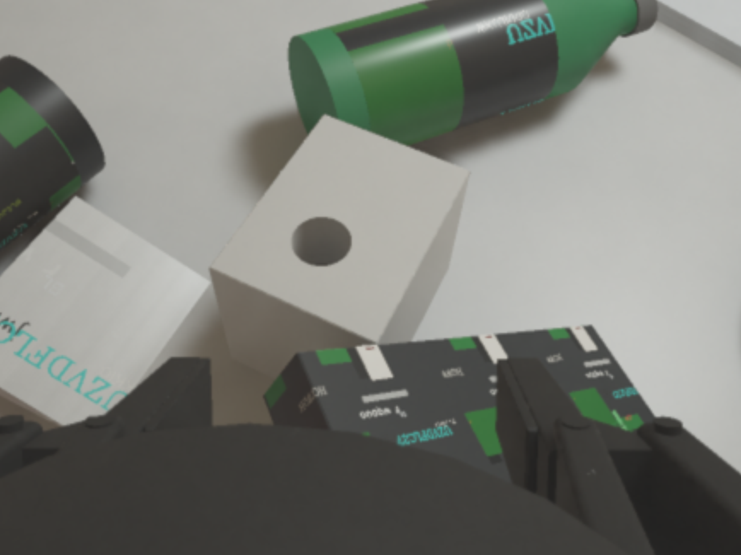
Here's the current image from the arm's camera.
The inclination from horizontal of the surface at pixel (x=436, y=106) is 76 degrees.
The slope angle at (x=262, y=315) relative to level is 90 degrees.
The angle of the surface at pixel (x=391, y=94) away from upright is 36 degrees.
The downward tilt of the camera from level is 58 degrees.
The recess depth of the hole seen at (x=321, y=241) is 3.2 centimetres.
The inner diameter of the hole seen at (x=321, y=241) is 2.2 centimetres.
